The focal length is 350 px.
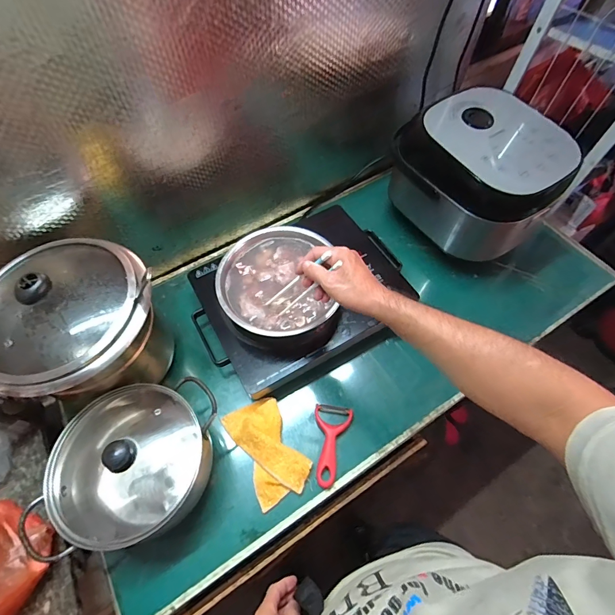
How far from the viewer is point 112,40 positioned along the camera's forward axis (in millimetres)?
477

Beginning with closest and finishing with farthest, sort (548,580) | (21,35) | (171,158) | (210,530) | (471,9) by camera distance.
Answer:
(548,580) → (21,35) → (210,530) → (171,158) → (471,9)

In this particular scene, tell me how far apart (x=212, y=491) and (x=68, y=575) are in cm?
25.3

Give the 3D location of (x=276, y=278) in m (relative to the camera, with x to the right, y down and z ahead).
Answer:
(-0.061, -0.056, 0.686)

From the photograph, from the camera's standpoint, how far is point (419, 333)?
0.429 m

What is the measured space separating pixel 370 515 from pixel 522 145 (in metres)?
1.210

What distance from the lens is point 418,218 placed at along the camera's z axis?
815 millimetres

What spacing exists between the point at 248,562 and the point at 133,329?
1.413ft

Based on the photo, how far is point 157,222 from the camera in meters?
0.773

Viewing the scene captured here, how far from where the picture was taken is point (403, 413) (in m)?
0.674

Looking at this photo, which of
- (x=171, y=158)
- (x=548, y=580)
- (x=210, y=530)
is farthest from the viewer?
(x=171, y=158)

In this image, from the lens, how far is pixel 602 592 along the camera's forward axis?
21.8 centimetres

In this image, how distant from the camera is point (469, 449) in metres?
1.398

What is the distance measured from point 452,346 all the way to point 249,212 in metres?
0.620

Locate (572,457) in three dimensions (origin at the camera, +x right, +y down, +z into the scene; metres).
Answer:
(0.226, 0.128, 0.303)

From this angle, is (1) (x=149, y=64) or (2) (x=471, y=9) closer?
(1) (x=149, y=64)

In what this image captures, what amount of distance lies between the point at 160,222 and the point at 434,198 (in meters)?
0.593

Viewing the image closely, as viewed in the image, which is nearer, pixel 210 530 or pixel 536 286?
pixel 210 530

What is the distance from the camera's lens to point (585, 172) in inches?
37.30

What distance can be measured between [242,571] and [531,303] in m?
0.822

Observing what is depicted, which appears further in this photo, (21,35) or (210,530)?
(210,530)

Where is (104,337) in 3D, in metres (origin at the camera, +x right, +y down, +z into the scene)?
(-0.290, 0.043, 0.509)

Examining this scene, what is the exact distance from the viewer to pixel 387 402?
0.684 meters
